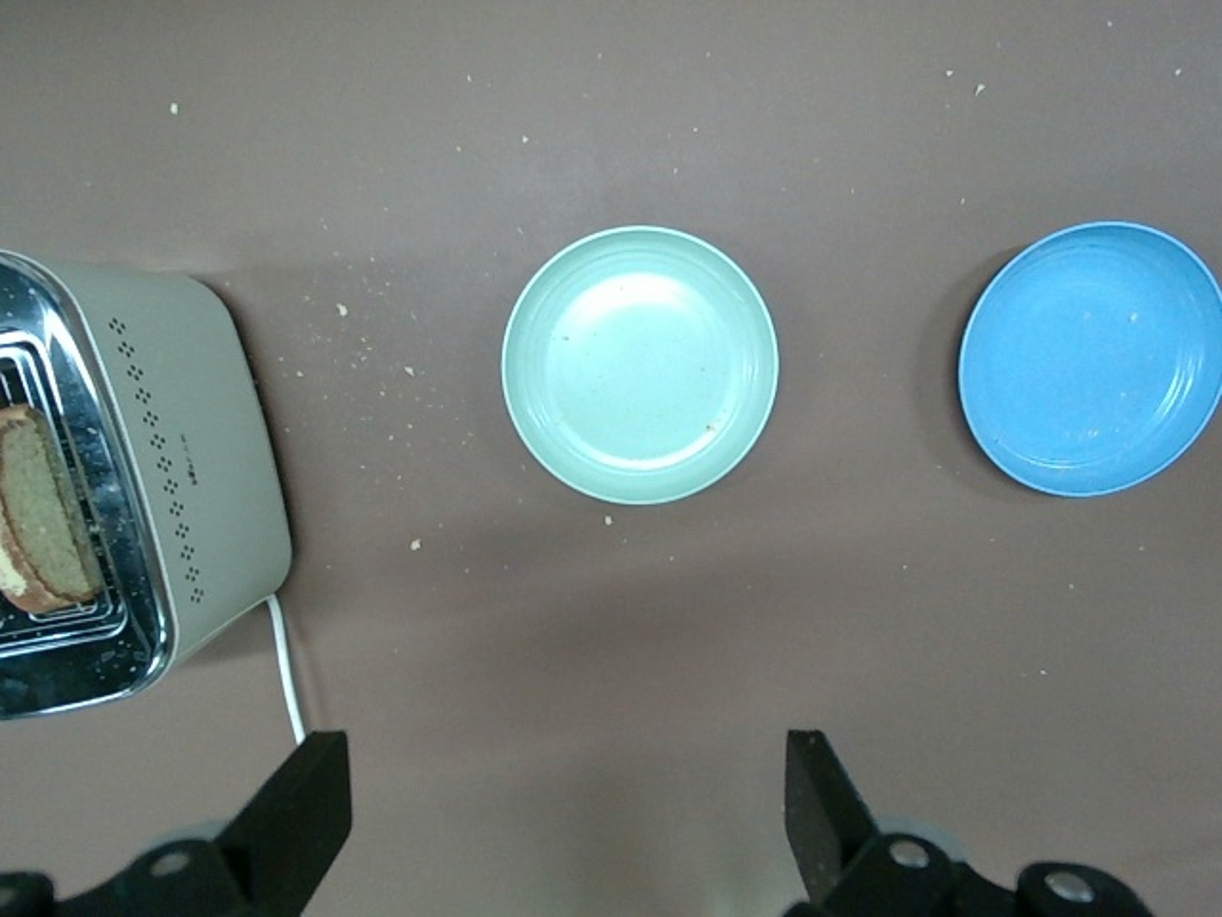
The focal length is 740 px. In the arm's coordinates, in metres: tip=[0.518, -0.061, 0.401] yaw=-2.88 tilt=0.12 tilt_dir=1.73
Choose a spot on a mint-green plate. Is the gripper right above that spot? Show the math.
Mint-green plate: pixel (640, 365)
Where the gripper would land: (609, 440)
Error right in the picture ≈ 0.025 m
Error up in the picture ≈ 0.055 m
Picture right, in the arm's axes = (cos(yaw), sin(yaw)) = (cos(-2.88), sin(-2.88)) = (-0.966, -0.259)
Picture up, in the arm's axes = (-sin(yaw), cos(yaw)) = (0.259, -0.966)
Move = error right * picture right + error up * picture up = 0.025 * (-0.966, -0.259) + 0.055 * (0.259, -0.966) = (-0.010, -0.060) m
New position = tip + move = (0.518, -0.061) + (-0.010, -0.060) = (0.508, -0.121) m
Distance to move = sqrt((-0.010)^2 + (-0.060)^2) = 0.061 m
Lined up (within 0.02 m)? 0.061 >= 0.02, so no
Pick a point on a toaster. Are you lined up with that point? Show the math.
Toaster: pixel (174, 461)
Where the gripper would land: (609, 440)
Error right in the picture ≈ -0.247 m
Error up in the picture ≈ 0.016 m, ignoring height (the point only appears below the landing spot because of the viewpoint)
Picture right, in the arm's axes = (cos(yaw), sin(yaw)) = (cos(-2.88), sin(-2.88)) = (-0.966, -0.259)
Picture up, in the arm's axes = (-sin(yaw), cos(yaw)) = (0.259, -0.966)
Move = error right * picture right + error up * picture up = -0.247 * (-0.966, -0.259) + 0.016 * (0.259, -0.966) = (0.243, 0.049) m
New position = tip + move = (0.518, -0.061) + (0.243, 0.049) = (0.761, -0.012) m
Distance to move = sqrt(0.243^2 + 0.049^2) = 0.248 m
Lined up (within 0.02 m)? 0.248 >= 0.02, so no
